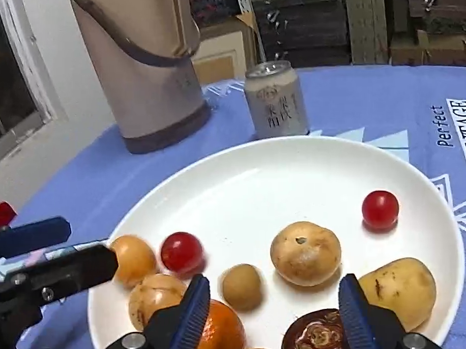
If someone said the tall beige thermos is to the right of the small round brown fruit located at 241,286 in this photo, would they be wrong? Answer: yes
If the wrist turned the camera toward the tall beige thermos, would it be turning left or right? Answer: left
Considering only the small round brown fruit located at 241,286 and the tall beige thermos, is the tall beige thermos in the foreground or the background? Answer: the background
